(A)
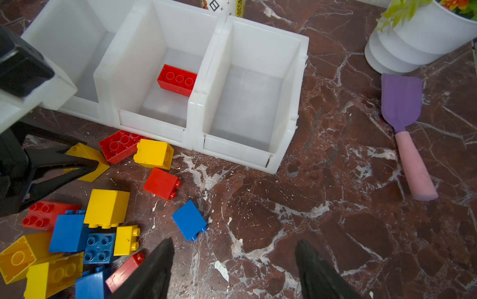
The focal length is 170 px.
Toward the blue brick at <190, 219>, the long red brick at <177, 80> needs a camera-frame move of 3.3 centimeters right, 19.4 centimeters down and 5.0 centimeters back.
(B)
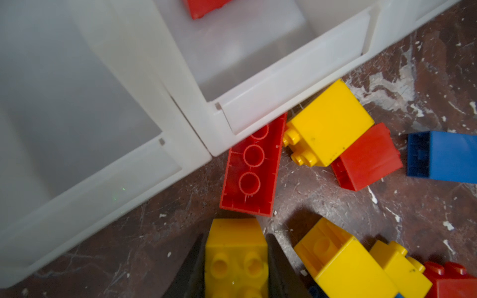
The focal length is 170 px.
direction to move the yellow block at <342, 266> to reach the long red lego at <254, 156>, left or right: left
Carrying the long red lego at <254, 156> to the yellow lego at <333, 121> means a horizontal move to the right in the frame.
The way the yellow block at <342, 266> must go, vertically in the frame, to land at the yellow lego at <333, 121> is up.
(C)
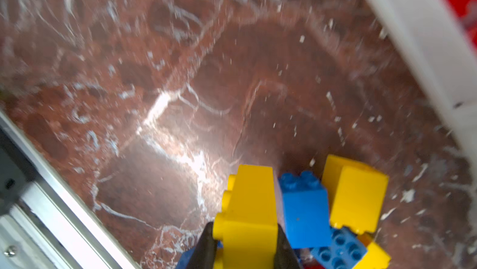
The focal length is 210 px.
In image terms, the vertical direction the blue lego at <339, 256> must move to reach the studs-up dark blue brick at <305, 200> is up.
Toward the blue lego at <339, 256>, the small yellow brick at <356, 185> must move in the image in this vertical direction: down.
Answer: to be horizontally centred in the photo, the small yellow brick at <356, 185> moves left.
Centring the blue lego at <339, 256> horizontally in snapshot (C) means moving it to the left.
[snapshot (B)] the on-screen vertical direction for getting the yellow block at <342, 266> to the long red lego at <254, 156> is up
